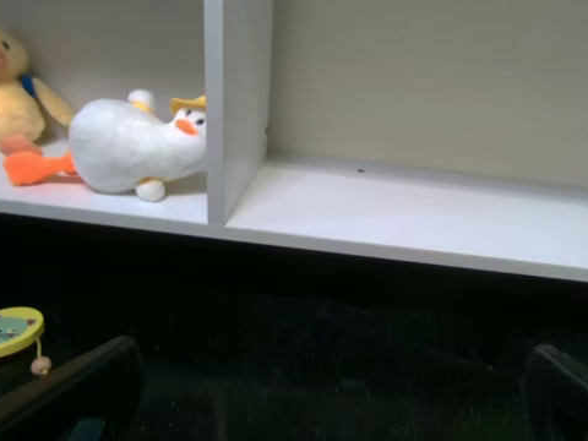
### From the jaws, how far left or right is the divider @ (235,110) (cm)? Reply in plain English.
The sideways correction needed to align the end effector with the divider @ (235,110) is 7.9 centimetres to the left.

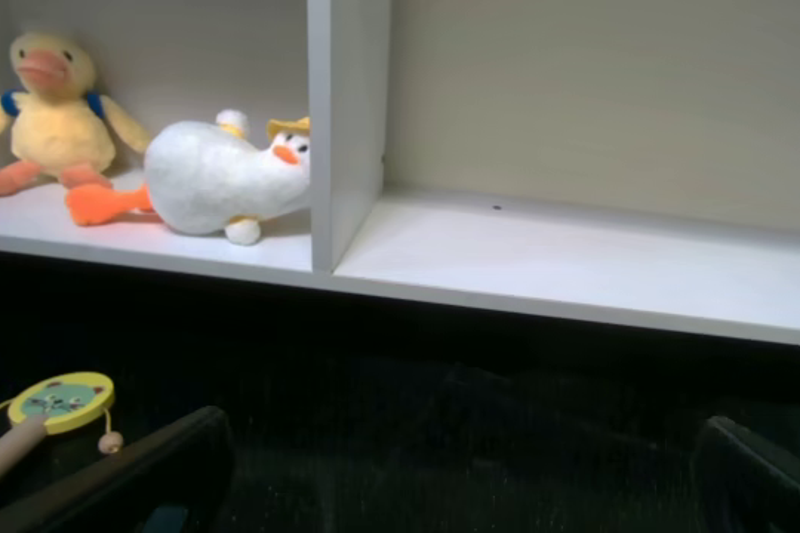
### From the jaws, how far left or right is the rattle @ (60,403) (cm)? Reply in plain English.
The sideways correction needed to align the end effector with the rattle @ (60,403) is 23.8 centimetres to the left.

